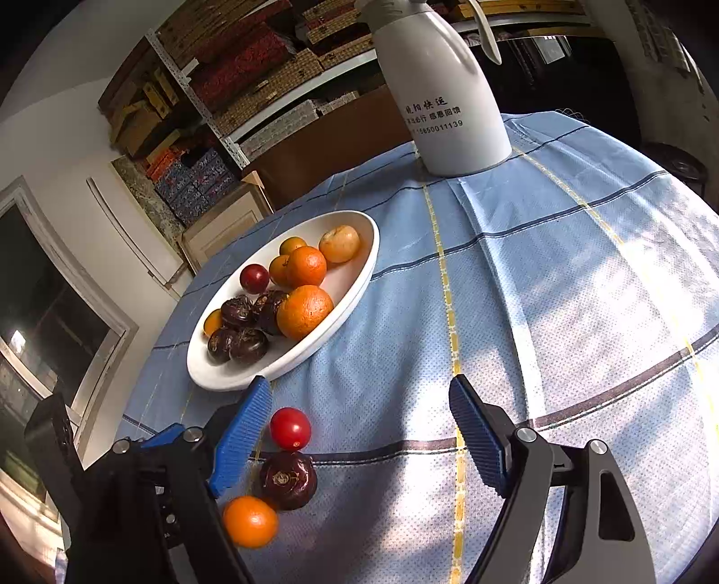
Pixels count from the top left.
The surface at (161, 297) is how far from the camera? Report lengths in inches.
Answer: 47.8
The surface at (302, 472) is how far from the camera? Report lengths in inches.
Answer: 5.5
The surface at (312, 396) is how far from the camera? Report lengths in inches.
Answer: 7.8
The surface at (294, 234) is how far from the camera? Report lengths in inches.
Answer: 14.7
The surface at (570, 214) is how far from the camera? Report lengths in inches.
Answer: 7.2
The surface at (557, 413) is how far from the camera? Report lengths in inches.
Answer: 4.2
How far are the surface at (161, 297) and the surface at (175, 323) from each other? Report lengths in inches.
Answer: 39.3
